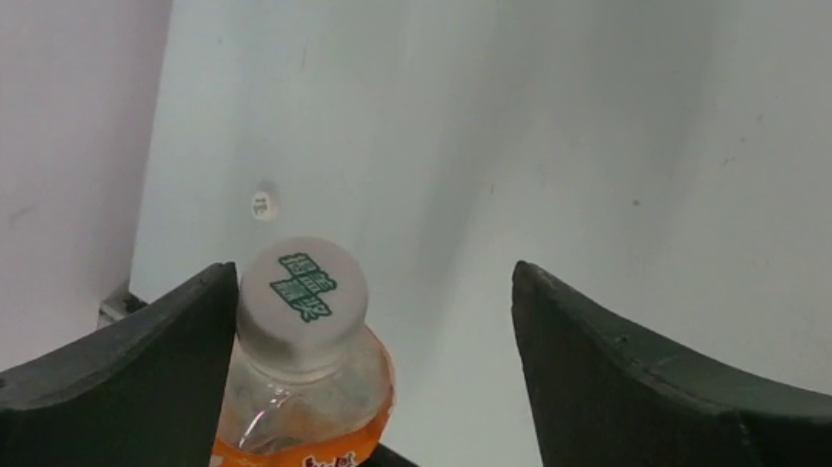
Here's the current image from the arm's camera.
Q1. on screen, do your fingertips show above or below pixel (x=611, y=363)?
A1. The fingertips appear above pixel (x=611, y=363) in the image.

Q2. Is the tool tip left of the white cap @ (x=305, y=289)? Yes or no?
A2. no

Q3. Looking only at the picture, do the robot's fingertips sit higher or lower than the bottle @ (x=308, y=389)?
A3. In the picture, the robot's fingertips appear higher than the bottle @ (x=308, y=389).

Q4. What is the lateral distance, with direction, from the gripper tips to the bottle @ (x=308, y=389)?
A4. From here, 0.7 in left.

